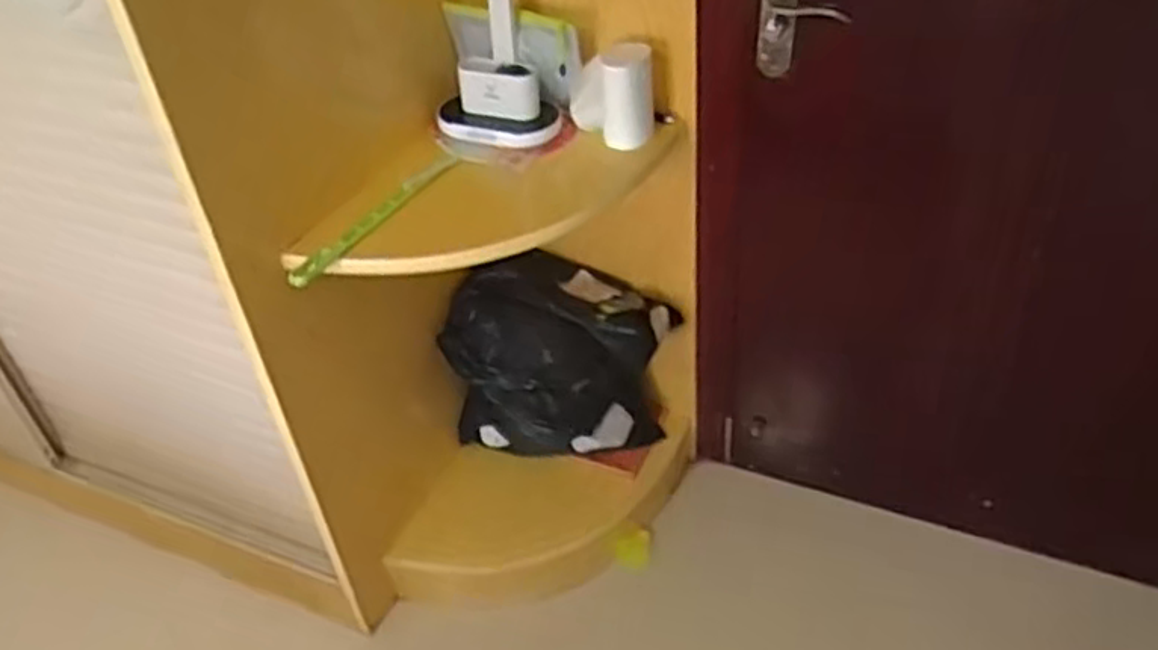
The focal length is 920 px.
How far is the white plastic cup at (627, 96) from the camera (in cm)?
131.4
